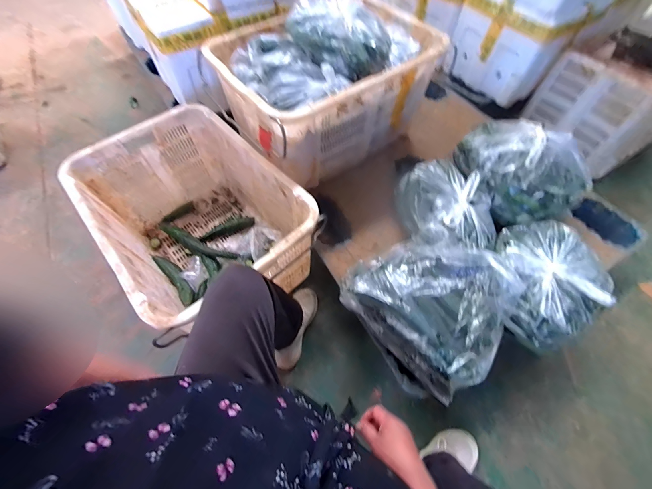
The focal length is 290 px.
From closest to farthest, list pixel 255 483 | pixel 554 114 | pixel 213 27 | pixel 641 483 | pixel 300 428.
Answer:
pixel 255 483
pixel 300 428
pixel 641 483
pixel 213 27
pixel 554 114

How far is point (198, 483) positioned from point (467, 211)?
0.863 metres

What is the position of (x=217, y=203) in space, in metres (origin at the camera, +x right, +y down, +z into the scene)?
(-0.450, -0.171, 1.207)

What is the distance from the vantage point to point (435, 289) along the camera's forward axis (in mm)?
694

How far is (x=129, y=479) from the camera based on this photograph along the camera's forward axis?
16.0cm

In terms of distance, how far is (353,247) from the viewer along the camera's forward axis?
0.923 m

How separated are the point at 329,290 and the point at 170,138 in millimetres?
752

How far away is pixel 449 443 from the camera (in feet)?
2.438

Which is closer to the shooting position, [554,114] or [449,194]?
[449,194]

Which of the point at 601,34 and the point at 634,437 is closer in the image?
the point at 634,437

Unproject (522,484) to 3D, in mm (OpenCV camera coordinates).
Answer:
(501, 611, 736)

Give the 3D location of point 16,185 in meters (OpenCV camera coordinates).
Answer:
(-1.398, -0.264, 1.307)

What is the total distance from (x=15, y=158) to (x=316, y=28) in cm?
145.6

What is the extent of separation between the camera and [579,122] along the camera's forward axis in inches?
49.36

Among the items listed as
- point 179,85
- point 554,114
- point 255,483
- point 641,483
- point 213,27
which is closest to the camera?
point 255,483

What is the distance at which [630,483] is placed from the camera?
29.25 inches

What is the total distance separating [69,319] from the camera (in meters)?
0.930

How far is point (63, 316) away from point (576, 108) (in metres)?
2.109

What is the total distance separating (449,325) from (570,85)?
4.138 ft

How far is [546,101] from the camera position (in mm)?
1307

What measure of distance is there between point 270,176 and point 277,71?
0.322 meters

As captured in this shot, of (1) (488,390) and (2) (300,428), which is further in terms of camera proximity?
(1) (488,390)

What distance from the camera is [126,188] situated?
100.0 centimetres
